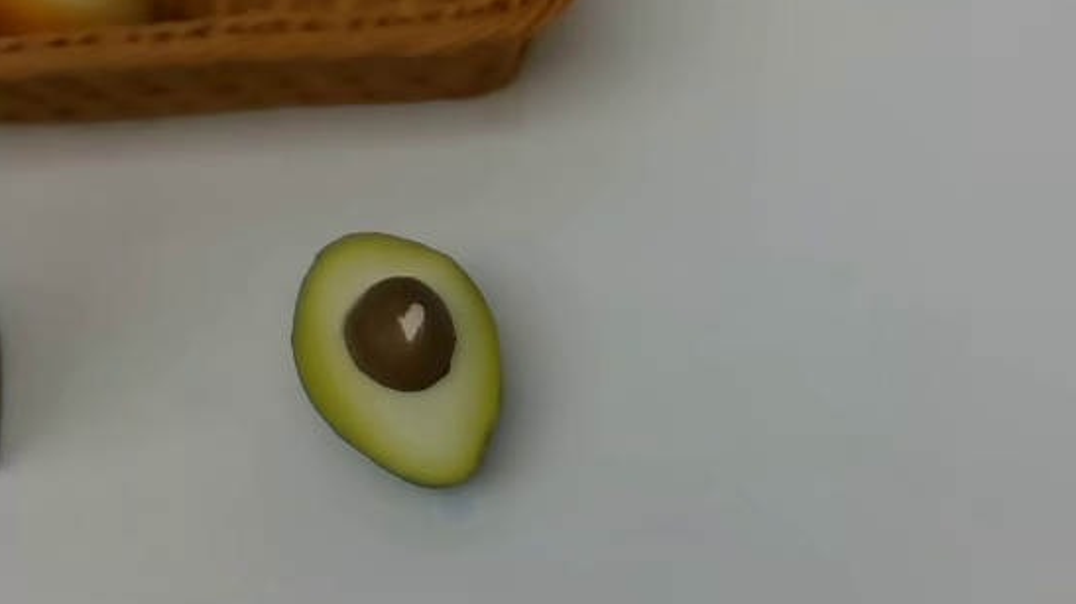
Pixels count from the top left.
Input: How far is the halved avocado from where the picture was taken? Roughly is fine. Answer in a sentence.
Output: It's 15 inches away.
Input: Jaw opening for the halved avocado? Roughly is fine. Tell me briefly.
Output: Roughly 3 inches.
